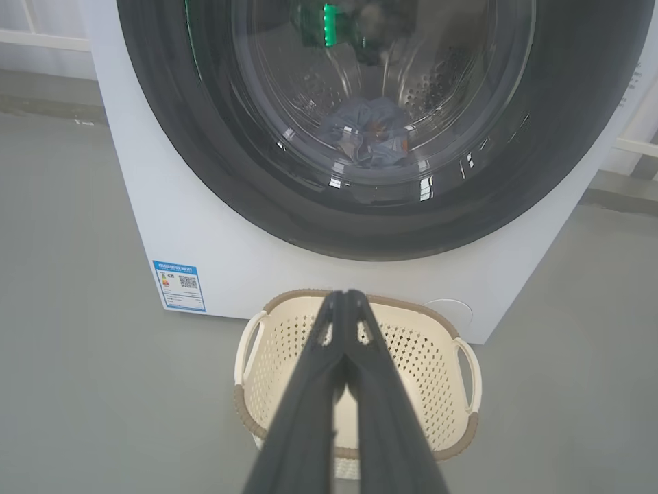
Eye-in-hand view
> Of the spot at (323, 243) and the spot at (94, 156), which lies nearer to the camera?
The spot at (323, 243)
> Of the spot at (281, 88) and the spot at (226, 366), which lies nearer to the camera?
The spot at (281, 88)
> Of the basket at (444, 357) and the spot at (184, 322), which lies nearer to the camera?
The basket at (444, 357)
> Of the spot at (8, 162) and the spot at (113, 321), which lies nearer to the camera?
The spot at (113, 321)
